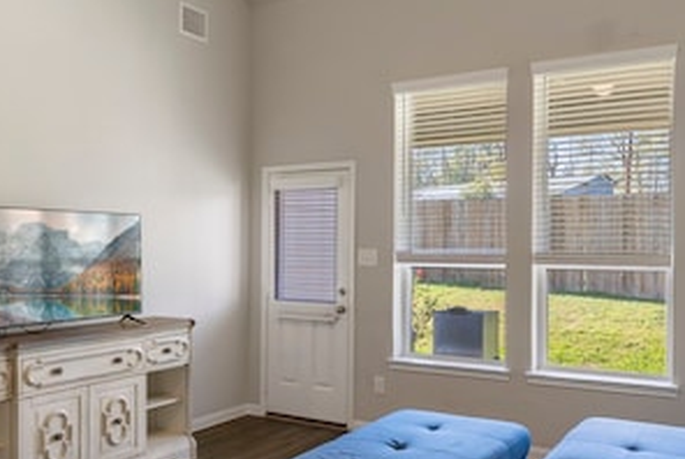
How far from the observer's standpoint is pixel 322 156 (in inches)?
208

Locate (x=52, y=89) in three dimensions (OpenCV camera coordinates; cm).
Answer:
(-177, -85, 428)

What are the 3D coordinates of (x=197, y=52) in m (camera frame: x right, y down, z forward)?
(-1.08, -1.34, 5.24)

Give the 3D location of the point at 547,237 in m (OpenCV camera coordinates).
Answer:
(1.35, 0.06, 4.35)

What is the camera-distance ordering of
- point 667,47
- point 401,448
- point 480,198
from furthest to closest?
point 480,198
point 667,47
point 401,448

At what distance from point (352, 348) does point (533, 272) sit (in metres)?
1.51

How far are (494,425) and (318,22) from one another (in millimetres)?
3389

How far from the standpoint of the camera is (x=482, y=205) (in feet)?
15.2

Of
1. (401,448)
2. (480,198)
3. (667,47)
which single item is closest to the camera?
(401,448)

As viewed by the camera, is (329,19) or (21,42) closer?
(21,42)

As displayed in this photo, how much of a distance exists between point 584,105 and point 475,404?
2.08 metres

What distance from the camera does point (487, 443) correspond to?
3.08 metres

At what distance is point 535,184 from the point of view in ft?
14.3

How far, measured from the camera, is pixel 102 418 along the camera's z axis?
12.8ft

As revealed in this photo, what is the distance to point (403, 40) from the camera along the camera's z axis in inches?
194

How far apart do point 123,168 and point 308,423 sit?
235 cm

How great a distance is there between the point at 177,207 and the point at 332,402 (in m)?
1.87

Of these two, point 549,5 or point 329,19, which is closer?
point 549,5

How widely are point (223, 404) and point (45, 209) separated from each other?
221 centimetres

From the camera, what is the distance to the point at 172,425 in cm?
451

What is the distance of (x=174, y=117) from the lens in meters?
5.03

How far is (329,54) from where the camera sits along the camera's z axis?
5263 millimetres

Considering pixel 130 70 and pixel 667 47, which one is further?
pixel 130 70
